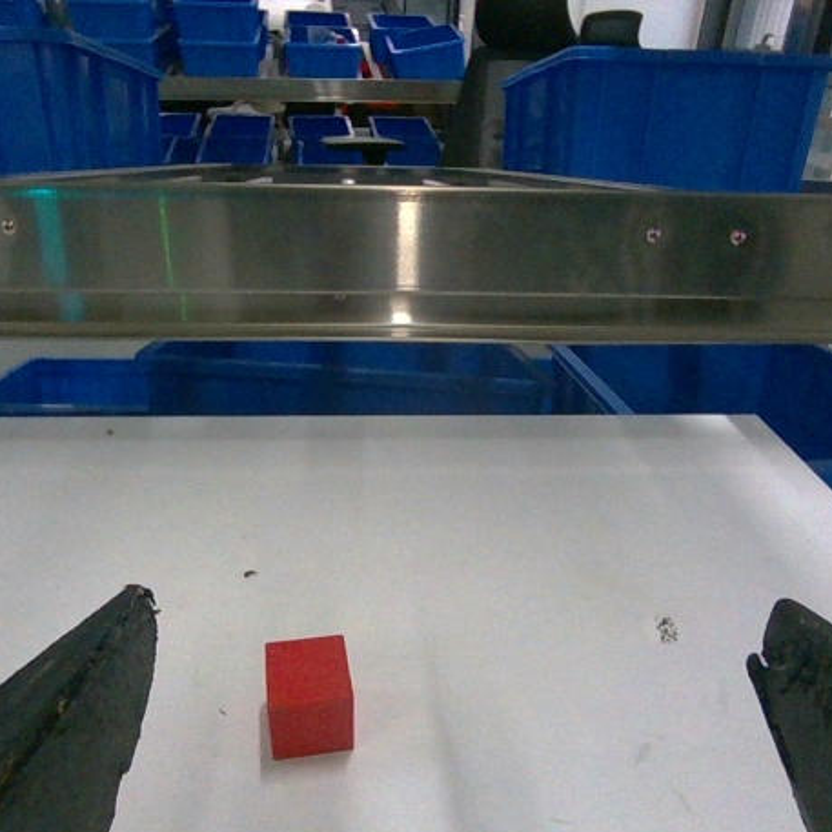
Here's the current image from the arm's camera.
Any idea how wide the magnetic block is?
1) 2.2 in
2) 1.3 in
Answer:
2)
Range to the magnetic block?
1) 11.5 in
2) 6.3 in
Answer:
1)
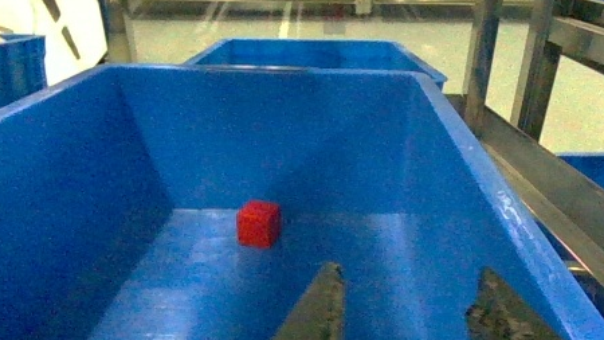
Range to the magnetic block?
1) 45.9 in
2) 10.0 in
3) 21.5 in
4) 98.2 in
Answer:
3)
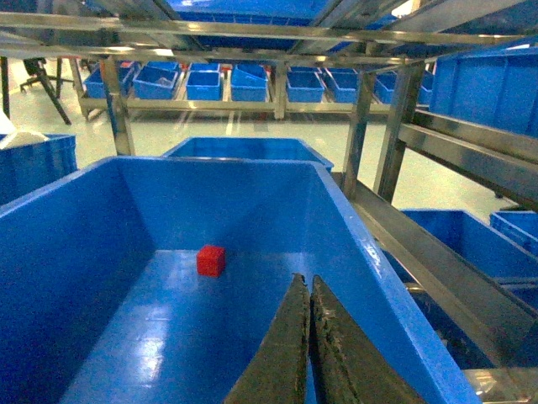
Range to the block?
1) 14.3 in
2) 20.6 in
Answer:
2)
